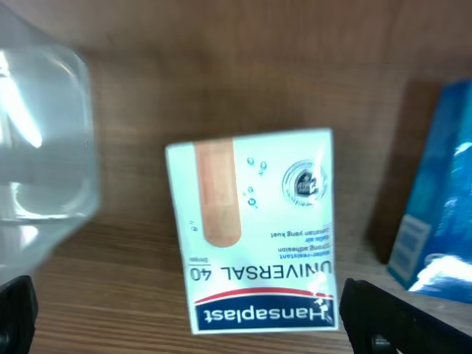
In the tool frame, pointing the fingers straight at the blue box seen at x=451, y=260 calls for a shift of 129 millimetres right and 34 millimetres down.
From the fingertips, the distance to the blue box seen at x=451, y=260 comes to 145 millimetres.
